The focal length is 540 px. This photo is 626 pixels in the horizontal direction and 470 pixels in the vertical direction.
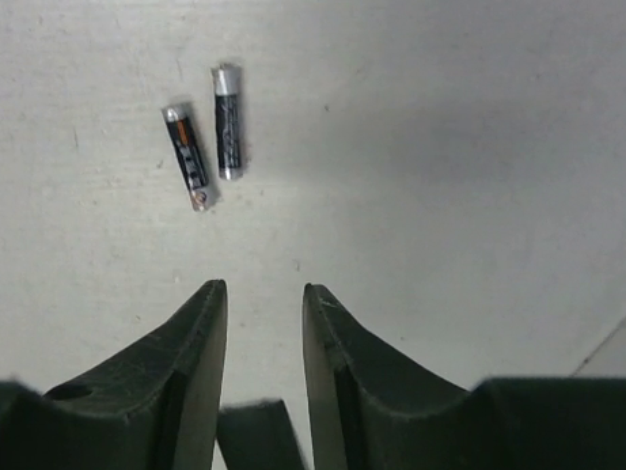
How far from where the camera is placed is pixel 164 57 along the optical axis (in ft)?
0.643

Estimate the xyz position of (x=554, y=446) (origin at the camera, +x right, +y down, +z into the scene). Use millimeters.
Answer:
(14, 13, 33)

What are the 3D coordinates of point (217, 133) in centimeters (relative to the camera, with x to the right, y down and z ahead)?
(-3.6, -3.8, 19.9)

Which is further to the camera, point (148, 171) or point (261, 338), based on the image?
point (261, 338)

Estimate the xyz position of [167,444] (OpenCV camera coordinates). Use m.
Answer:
(-0.018, 0.026, 0.065)

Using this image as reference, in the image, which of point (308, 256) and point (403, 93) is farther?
point (308, 256)

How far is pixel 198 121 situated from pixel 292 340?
0.107 meters

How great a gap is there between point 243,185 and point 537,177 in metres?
0.114

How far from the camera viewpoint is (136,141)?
0.210 metres

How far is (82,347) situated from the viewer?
25.2 centimetres

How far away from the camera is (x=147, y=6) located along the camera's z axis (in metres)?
0.189

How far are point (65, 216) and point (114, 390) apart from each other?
0.574 ft

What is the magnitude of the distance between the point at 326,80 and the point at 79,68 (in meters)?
0.095

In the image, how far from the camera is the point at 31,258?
0.233 meters

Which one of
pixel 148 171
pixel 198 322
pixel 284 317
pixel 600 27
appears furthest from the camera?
pixel 284 317

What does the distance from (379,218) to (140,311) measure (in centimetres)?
11.7

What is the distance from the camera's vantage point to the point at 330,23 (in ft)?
0.625

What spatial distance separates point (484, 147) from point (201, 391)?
0.154 m

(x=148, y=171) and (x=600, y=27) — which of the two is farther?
(x=148, y=171)

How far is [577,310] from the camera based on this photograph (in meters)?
0.235

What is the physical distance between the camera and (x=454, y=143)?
0.207 meters

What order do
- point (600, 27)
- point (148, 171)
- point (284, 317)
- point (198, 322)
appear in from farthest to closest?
point (284, 317), point (148, 171), point (600, 27), point (198, 322)

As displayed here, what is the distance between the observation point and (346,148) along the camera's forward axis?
20.9cm
